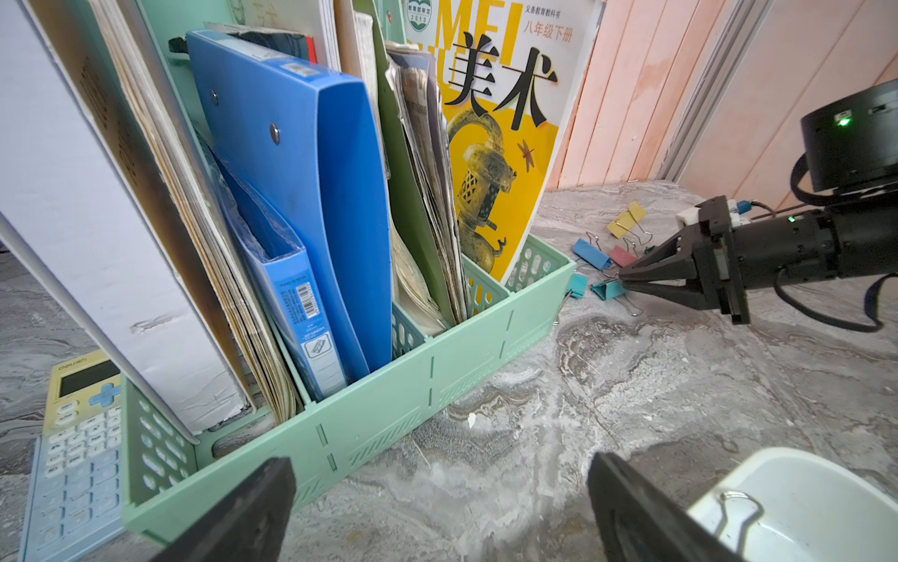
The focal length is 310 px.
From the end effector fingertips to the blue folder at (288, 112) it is 13.2 centimetres.
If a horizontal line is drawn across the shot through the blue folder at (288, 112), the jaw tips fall below it.
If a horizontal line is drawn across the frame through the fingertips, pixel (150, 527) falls below it.
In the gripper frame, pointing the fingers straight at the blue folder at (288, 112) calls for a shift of 6.0 centimetres to the left and 9.0 centimetres up.
